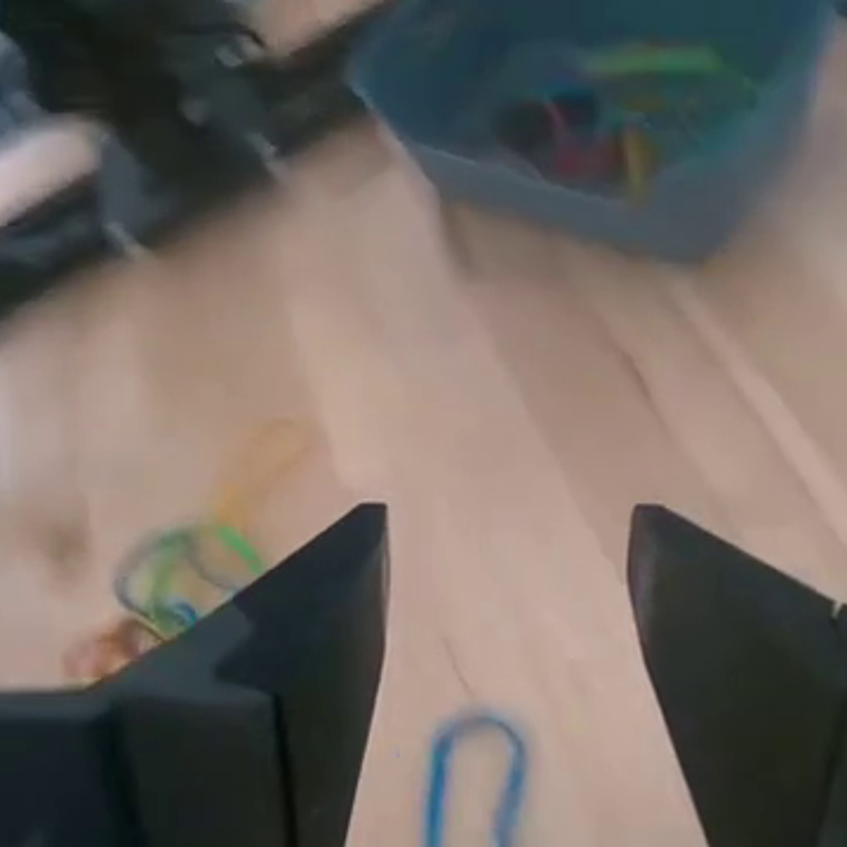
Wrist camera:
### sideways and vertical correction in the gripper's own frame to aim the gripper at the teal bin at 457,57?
Right: 0.1 centimetres and up: 9.6 centimetres.

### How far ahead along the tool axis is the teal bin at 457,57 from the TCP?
37.8 centimetres.

